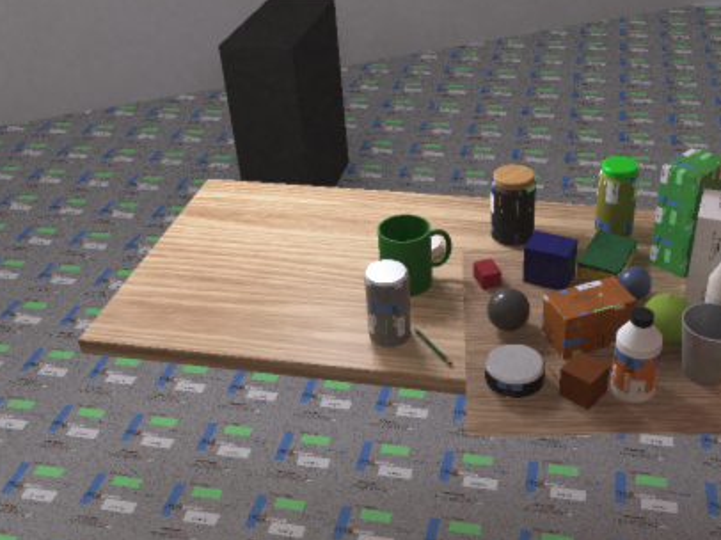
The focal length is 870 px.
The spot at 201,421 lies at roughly 8 ft from the camera.
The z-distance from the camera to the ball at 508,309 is 4 ft.
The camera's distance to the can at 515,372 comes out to 4 ft.
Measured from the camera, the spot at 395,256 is 5 ft away.
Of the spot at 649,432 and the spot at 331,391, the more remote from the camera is the spot at 331,391.
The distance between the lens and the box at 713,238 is 4 ft.
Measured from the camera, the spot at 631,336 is 4 ft away.
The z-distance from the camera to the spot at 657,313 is 4 ft.
